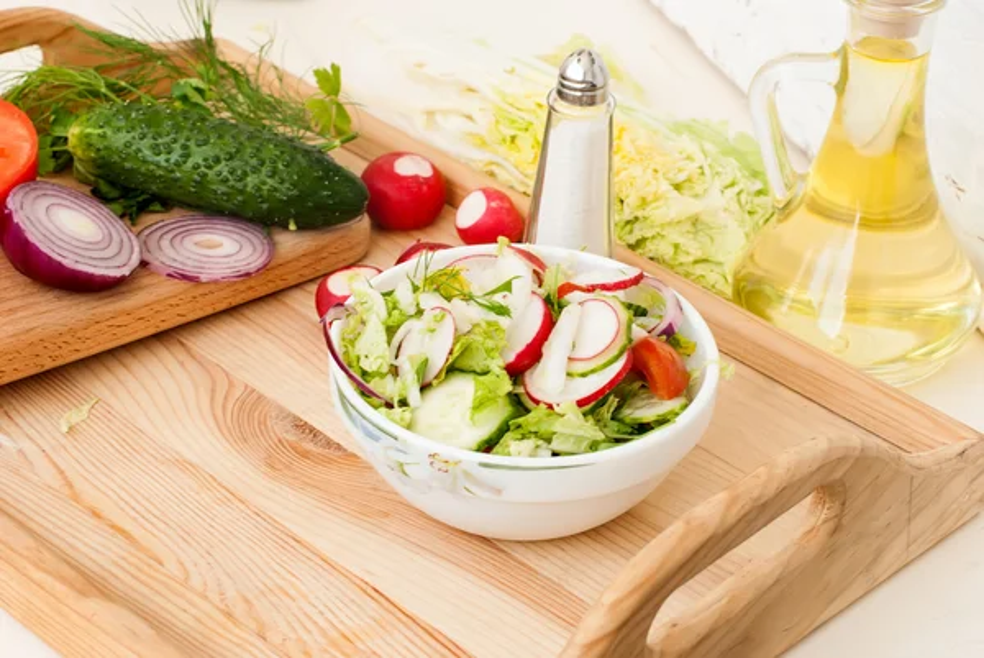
Please tell me the depth of the cucumber slice at x=458, y=414 as seen from the camera. Measure in m. Number only.
0.722
I need to know which is nearer the camera, the white ceramic bowl or the red onion slice at x=205, y=248.
white ceramic bowl
What depth would a depth sensor at the camera report for the white salt shaker (m)? Number only.
0.860
Of the two, pixel x=136, y=56 and pixel x=333, y=435, which one is farther back?
pixel x=136, y=56
Given pixel x=801, y=392 and pixel x=519, y=31, return the one closer to the camera.
pixel x=801, y=392
Give the depth of the whole cucumber relative to the camera. Measure in m. Number only.
0.885
